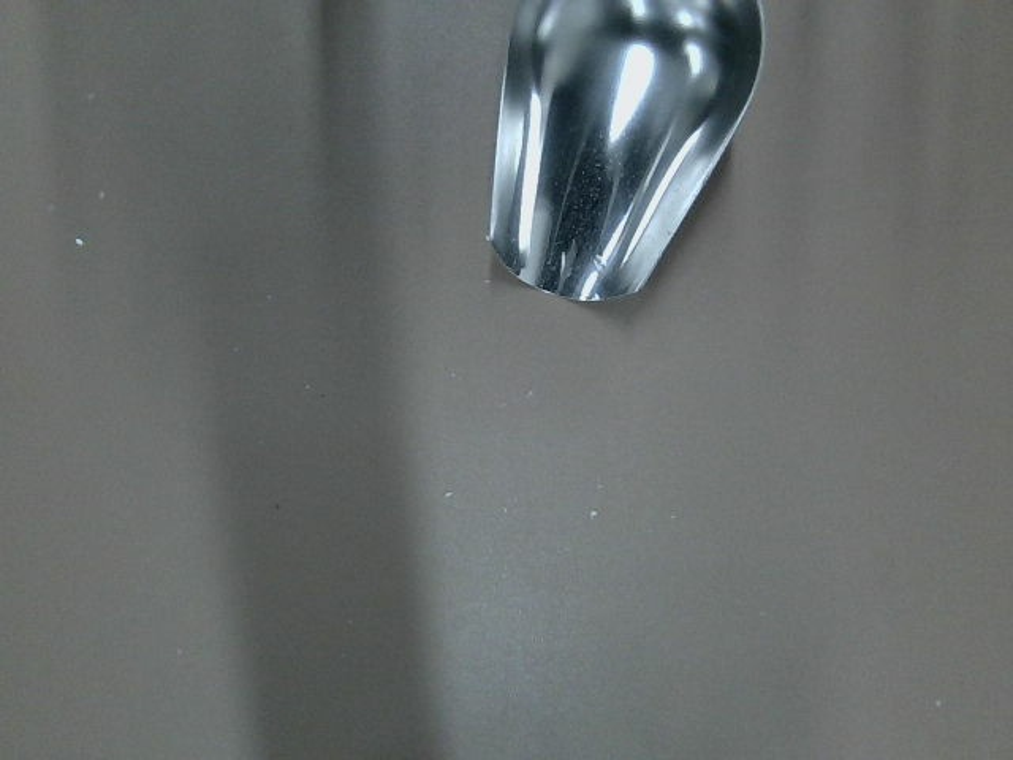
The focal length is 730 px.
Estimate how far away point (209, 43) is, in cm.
31.5
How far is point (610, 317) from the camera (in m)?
0.326
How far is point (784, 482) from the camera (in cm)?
33.4
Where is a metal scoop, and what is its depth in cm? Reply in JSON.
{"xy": [624, 133], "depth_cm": 29.4}
